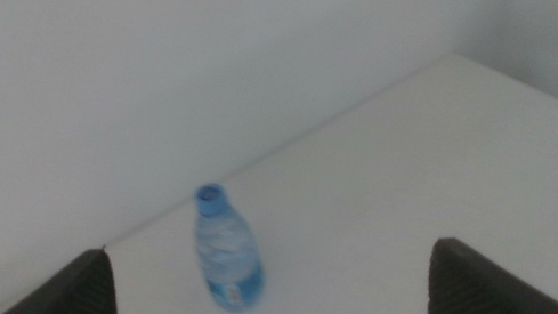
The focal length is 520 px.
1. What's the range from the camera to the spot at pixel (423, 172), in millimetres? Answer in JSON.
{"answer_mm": 719}
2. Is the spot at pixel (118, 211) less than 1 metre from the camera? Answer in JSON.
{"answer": true}
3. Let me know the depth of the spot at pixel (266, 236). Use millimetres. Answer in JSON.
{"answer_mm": 671}
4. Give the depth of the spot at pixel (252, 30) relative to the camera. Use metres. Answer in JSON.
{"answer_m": 0.636}
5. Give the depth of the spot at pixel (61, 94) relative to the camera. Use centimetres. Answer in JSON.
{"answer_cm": 53.0}
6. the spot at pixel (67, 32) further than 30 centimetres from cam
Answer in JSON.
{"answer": true}
